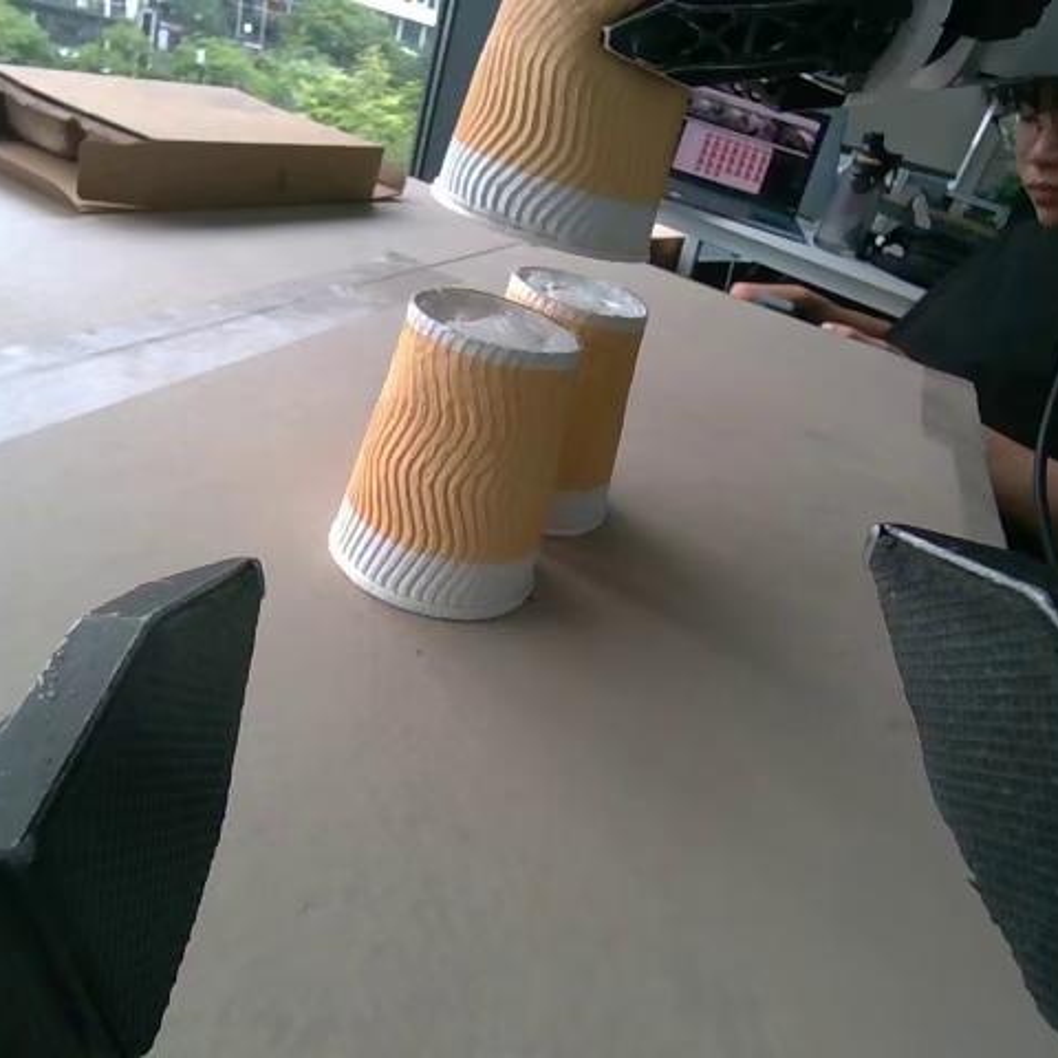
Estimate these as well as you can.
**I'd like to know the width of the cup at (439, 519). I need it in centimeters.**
6.0 centimeters

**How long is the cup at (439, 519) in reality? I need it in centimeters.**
10.4 centimeters

